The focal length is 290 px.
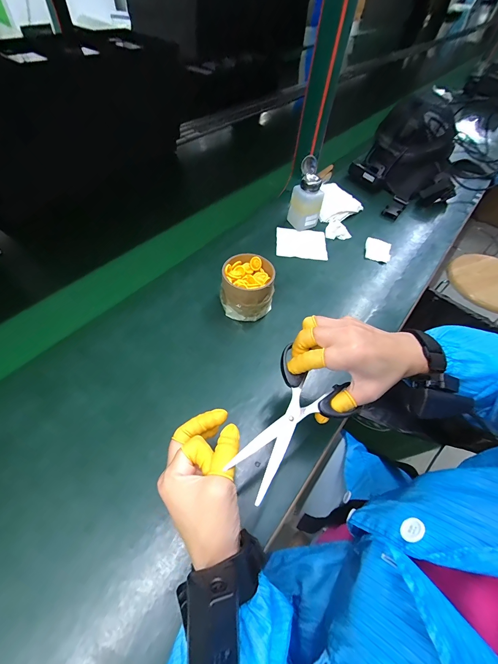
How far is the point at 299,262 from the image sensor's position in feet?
1.847

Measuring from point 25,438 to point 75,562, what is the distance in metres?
0.153

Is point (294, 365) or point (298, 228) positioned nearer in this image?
point (294, 365)

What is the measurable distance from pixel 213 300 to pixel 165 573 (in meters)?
0.355

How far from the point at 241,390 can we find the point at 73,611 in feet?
0.874

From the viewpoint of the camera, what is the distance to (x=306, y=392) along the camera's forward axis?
41.9 cm

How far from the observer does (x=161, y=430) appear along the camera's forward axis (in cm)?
35.8

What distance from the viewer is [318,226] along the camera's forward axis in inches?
24.86

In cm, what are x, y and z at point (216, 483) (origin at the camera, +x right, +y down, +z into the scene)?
(-2.6, 12.2, 23.1)

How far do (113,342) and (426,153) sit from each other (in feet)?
2.656

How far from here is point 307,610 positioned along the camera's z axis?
0.337 meters

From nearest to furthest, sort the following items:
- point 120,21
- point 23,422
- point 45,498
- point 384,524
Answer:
point 384,524 < point 45,498 < point 23,422 < point 120,21

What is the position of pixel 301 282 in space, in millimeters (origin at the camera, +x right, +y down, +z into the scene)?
(98, -91, 530)

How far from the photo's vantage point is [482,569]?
18.1cm

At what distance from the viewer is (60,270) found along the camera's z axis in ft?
2.270

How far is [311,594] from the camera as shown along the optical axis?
0.344 meters

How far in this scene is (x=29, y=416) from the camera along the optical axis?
0.358 metres

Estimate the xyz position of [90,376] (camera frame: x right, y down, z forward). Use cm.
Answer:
(-21.7, 6.2, 39.3)

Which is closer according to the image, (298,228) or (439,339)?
(439,339)

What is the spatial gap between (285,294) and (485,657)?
0.440 metres

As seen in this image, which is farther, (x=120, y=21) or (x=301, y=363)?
(x=120, y=21)

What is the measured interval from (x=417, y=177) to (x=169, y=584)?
915mm

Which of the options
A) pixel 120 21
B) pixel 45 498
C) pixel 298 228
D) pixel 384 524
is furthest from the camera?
pixel 120 21
